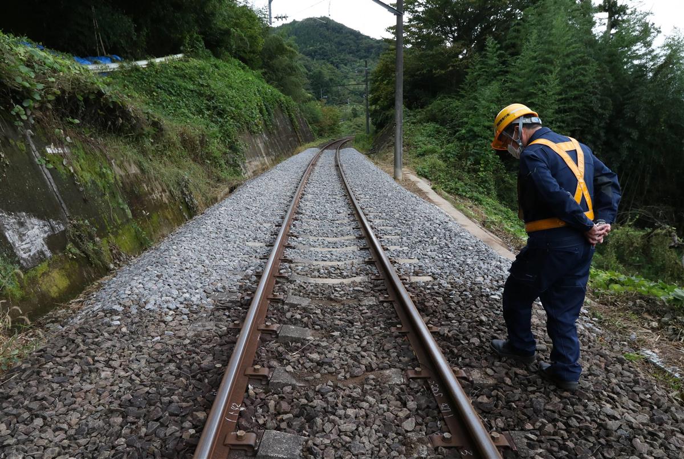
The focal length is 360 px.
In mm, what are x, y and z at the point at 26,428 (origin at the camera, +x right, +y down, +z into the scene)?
(-1776, 1122, 2041)

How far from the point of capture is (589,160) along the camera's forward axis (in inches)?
92.3

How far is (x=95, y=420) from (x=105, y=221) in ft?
10.2

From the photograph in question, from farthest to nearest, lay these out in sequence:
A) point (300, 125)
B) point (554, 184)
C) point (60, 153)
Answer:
point (300, 125) → point (60, 153) → point (554, 184)

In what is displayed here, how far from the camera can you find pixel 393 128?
22438mm

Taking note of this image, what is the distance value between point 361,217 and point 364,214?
0.47m

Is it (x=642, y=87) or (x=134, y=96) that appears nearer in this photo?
(x=134, y=96)

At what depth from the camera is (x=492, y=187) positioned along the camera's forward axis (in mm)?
12766

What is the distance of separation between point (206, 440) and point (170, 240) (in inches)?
155

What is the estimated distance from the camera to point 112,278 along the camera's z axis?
4109mm

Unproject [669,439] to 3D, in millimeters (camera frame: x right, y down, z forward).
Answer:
(1752, 1127, 1939)

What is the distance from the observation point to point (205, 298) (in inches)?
143

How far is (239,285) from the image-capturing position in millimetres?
3926

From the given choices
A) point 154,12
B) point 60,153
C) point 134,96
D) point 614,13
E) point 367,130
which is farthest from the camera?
point 367,130

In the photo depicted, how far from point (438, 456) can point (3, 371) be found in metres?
2.93

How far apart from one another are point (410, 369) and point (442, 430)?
495 millimetres

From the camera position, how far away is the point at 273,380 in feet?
7.91

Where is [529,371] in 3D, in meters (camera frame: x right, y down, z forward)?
(1.31, 0.99, 2.52)

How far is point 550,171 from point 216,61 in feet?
62.1

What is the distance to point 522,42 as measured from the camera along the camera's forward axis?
16.8 m

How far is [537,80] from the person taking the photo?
551 inches

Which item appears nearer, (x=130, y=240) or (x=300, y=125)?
(x=130, y=240)
